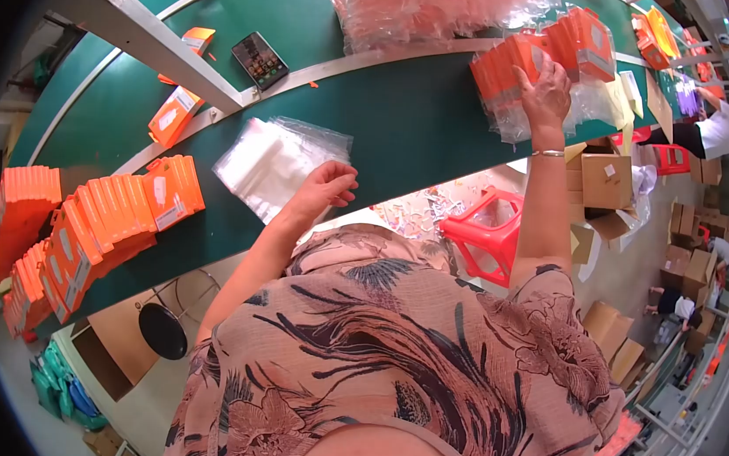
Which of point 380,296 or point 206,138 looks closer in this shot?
point 380,296

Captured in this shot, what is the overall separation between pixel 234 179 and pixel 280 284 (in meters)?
0.359

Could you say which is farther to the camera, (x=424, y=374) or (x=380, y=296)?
(x=380, y=296)

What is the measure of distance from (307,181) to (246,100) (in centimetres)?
29.7

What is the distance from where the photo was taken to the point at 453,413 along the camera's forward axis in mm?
130

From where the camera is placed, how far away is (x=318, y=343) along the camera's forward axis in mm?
209

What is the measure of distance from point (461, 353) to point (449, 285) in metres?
0.065

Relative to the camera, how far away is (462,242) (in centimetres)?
136.1

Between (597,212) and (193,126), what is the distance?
8.055 feet

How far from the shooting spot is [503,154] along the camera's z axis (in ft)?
2.749

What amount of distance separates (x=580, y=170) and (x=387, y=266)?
1.626 meters

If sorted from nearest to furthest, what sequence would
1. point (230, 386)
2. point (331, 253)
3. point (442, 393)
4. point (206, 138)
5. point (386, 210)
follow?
point (442, 393) → point (230, 386) → point (331, 253) → point (206, 138) → point (386, 210)

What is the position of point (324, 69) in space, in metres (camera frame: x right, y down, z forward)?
(-0.094, -0.346, 0.514)

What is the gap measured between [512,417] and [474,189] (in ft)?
5.072

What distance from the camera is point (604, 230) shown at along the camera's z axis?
173.1cm

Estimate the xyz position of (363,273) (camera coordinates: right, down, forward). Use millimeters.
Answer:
(-1, 44, 258)

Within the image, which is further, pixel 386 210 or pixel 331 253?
pixel 386 210

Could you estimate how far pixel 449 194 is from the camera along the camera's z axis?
1.503 meters

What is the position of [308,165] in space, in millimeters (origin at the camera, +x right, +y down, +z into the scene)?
(-116, -128, 535)

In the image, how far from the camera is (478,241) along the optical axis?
3.884ft

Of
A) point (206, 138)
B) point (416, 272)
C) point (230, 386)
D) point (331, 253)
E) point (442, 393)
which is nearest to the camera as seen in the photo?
point (442, 393)

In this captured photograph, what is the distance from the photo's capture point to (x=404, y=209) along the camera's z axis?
1464 mm

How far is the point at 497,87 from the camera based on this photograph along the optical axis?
47.9cm
